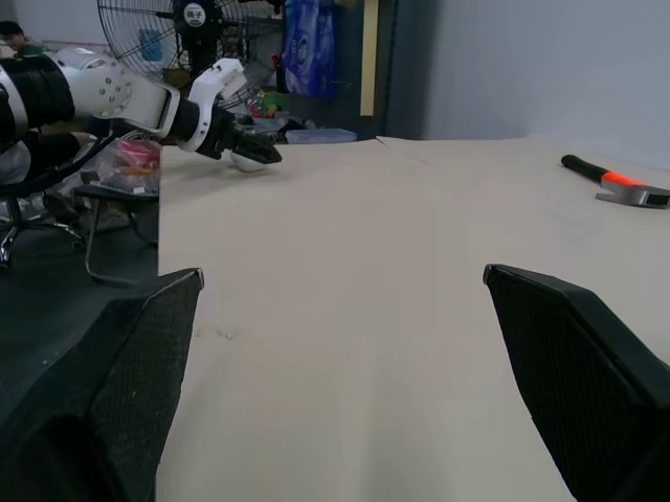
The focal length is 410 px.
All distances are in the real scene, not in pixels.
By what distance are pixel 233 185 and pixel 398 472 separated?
1.447 feet

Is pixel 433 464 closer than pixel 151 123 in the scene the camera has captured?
Yes

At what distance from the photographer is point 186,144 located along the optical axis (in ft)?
1.516

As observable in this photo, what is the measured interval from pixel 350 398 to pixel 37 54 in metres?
0.379

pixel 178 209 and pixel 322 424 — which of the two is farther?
pixel 178 209

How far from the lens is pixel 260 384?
0.668ft

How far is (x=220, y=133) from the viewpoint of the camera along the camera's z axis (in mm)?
481

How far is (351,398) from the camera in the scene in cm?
19.6

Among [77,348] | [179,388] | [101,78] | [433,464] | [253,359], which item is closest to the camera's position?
[77,348]

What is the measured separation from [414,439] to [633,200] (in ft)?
1.497

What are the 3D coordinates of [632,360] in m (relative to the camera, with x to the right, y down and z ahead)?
(0.045, 0.016, 0.060)

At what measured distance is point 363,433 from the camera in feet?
0.582

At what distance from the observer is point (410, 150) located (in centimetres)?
72.7

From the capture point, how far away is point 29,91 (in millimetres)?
331

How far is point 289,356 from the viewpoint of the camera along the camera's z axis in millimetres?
224

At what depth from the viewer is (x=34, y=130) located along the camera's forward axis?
35.6cm

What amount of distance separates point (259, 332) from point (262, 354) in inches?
0.83

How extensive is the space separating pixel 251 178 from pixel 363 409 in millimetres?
431

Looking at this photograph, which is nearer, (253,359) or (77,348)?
(77,348)

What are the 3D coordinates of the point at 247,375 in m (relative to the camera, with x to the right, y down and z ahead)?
(-0.042, 0.064, 0.209)

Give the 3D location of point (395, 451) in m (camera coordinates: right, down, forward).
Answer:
(0.027, 0.083, 0.169)

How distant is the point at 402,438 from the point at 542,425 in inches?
4.23

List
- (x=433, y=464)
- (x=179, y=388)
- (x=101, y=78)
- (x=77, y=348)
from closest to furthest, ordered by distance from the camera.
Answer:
(x=77, y=348), (x=179, y=388), (x=433, y=464), (x=101, y=78)
